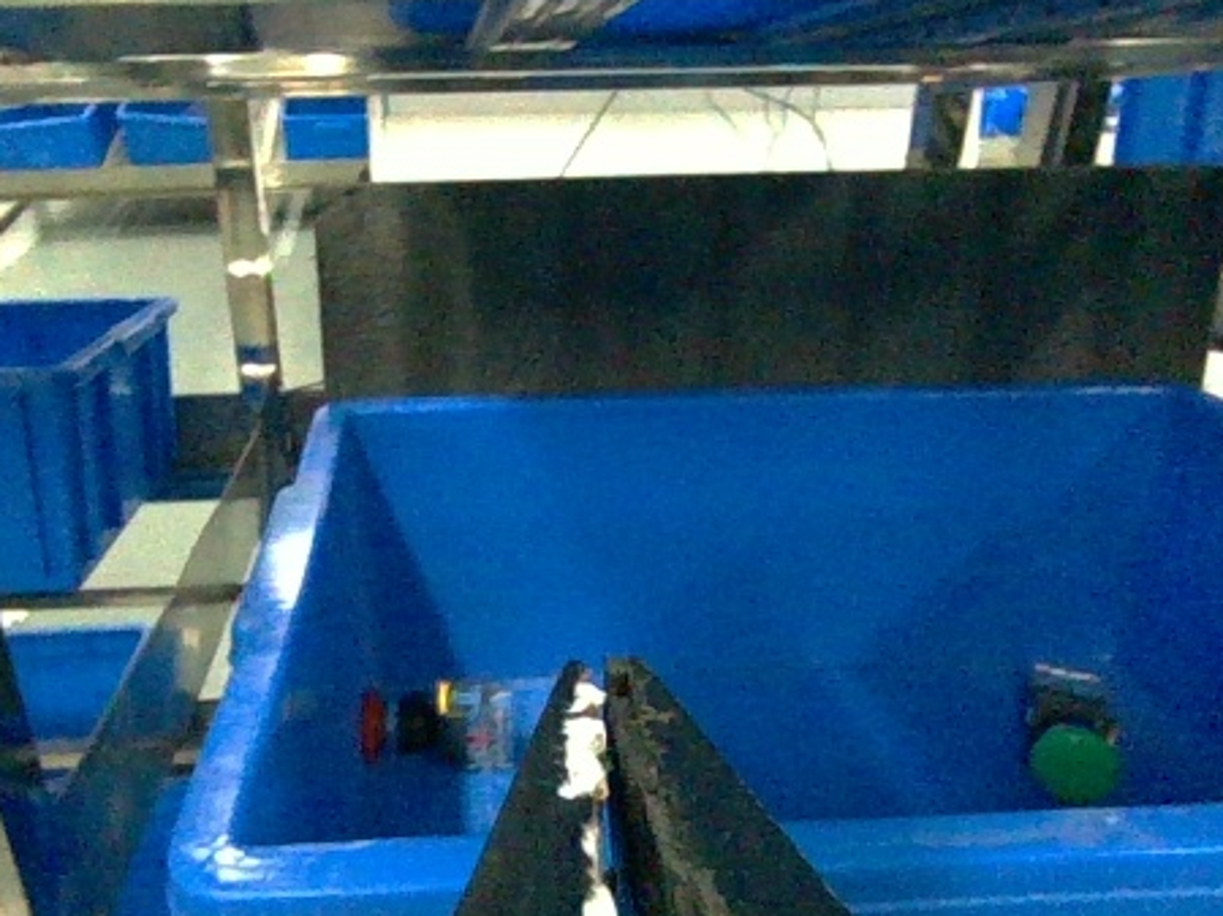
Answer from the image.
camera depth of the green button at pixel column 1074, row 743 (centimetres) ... 50.9
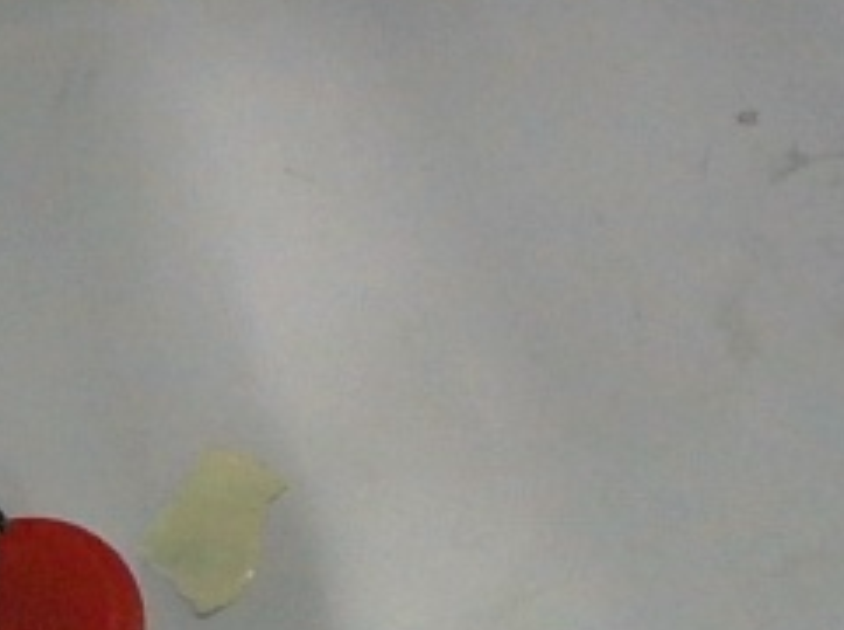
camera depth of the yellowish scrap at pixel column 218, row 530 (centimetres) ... 28.9
